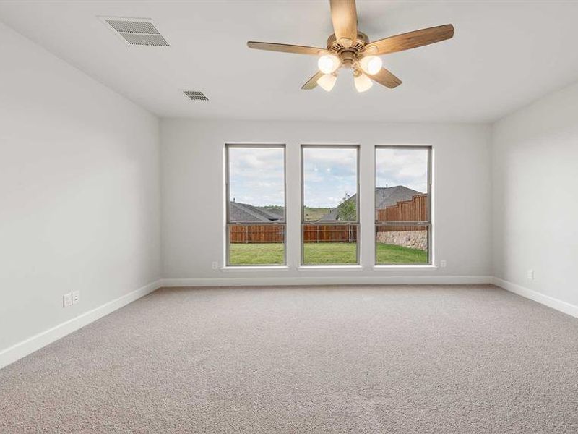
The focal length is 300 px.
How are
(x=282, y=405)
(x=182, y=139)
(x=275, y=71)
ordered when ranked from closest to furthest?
1. (x=282, y=405)
2. (x=275, y=71)
3. (x=182, y=139)

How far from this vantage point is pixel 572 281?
2.93 metres

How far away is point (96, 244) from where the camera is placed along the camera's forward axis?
138 inches

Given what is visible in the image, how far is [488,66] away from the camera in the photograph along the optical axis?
8.69ft

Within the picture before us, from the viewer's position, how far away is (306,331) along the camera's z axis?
9.30ft

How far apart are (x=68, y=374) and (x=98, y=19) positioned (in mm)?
2586

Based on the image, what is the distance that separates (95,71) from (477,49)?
3.66 m

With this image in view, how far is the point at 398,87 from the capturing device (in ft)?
10.6

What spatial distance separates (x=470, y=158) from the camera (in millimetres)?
4366

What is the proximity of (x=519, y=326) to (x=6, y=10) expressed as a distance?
4.99 meters

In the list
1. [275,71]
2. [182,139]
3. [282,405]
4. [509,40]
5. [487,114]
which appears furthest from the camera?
[182,139]

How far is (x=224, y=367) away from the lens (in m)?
2.24

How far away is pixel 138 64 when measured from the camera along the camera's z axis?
3.05 m

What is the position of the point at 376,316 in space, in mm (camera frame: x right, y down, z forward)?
(980, 1095, 3152)

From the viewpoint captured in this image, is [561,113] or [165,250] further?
[165,250]

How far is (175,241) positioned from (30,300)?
208 centimetres

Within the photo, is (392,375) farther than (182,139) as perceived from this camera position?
No

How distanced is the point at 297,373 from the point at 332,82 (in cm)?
232

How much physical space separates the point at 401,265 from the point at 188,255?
331 cm

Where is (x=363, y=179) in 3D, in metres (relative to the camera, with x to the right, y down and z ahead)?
(1.20, -0.60, 4.57)

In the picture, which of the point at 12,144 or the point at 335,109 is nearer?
the point at 12,144

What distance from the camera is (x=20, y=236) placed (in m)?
2.67

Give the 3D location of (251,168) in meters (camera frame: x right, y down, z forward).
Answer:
(-0.58, -0.79, 4.89)
